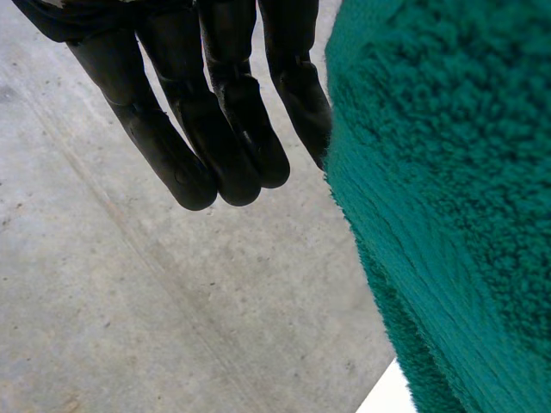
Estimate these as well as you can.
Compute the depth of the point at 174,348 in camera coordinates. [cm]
67.3 centimeters
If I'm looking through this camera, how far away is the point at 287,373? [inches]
29.0 inches
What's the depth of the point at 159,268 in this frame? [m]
0.712 meters
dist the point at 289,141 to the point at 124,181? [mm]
441 millimeters
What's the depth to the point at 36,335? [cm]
60.2 centimeters
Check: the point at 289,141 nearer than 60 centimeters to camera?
No
